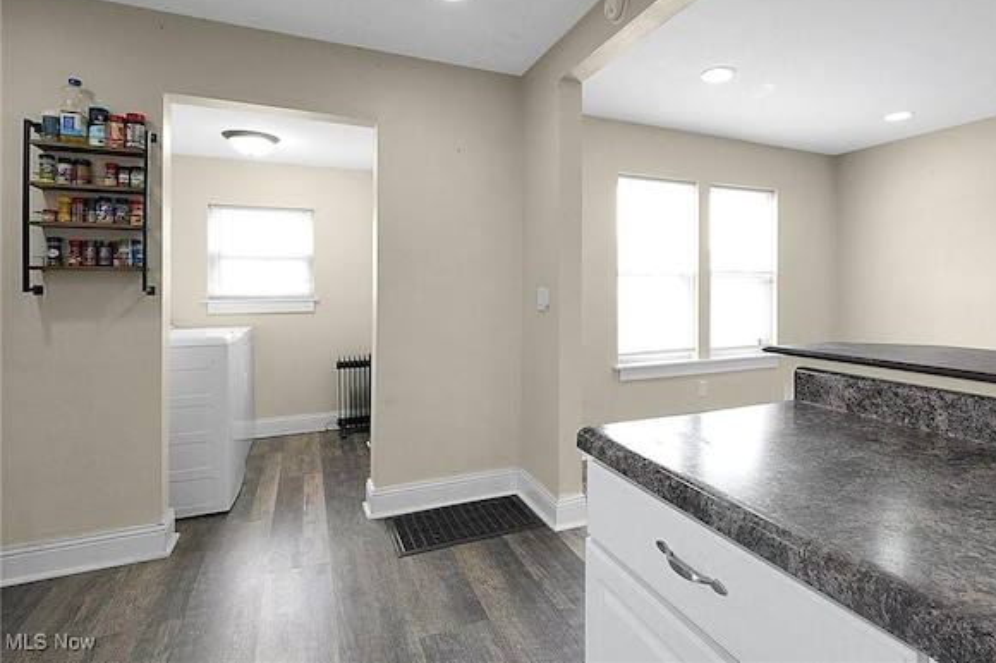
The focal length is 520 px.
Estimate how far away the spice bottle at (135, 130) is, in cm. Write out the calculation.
Edge pixels: (135, 113), (135, 148)
Physical span ≈ 15.6 cm
Apparent span = 148 - 113 = 35 px
Distance = focal length * physical span / apparent span = 520 * 15.6 / 35 = 231.8 cm
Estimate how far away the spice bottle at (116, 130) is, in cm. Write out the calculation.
Edge pixels: (116, 114), (116, 148)
Physical span ≈ 14.9 cm
Apparent span = 148 - 114 = 34 px
Distance = focal length * physical span / apparent span = 520 * 14.9 / 34 = 227.9 cm
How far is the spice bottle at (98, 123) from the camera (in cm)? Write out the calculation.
Edge pixels: (98, 106), (97, 146)
Physical span ≈ 17.2 cm
Apparent span = sqrt((98 - 97)^2 + (146 - 106)^2) = 40 px
Distance = focal length * physical span / apparent span = 520 * 17.2 / 40 = 223.6 cm
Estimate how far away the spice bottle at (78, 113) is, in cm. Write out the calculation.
Edge pixels: (80, 78), (70, 140)
Physical span ≈ 26.9 cm
Apparent span = sqrt((80 - 70)^2 + (140 - 78)^2) = 63 px
Distance = focal length * physical span / apparent span = 520 * 26.9 / 63 = 222.0 cm
